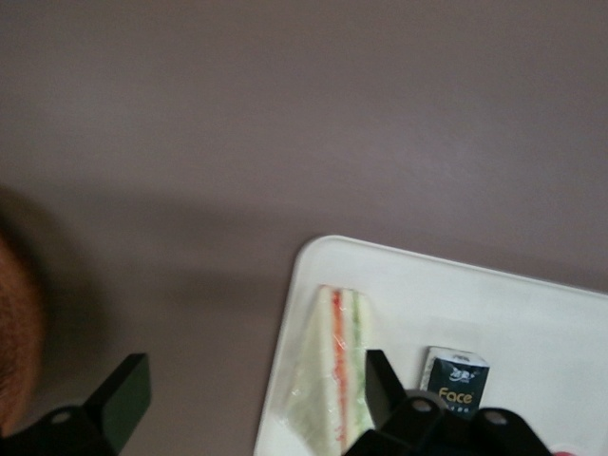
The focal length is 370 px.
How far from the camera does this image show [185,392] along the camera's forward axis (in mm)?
374

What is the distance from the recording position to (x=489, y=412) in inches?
3.97

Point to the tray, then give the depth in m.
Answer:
(532, 322), 0.370 m

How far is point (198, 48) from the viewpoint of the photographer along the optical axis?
0.332 meters

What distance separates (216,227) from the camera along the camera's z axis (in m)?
0.353

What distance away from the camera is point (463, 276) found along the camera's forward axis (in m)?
0.362

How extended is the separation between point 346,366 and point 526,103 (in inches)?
12.08

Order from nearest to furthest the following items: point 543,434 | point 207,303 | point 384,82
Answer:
point 384,82
point 207,303
point 543,434

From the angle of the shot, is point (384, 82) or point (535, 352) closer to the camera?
point (384, 82)

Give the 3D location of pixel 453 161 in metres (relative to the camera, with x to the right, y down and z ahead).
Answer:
(0.140, -0.068, 0.349)

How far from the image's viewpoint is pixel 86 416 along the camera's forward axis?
10.0 cm

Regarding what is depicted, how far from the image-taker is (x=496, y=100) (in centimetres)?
34.2

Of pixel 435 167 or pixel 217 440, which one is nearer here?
pixel 435 167

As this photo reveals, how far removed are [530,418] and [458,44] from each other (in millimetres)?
382

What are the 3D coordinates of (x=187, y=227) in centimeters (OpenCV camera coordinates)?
(-11.4, -0.5, 35.3)

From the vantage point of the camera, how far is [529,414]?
383 millimetres

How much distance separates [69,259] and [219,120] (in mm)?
198

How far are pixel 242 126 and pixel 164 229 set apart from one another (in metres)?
0.123
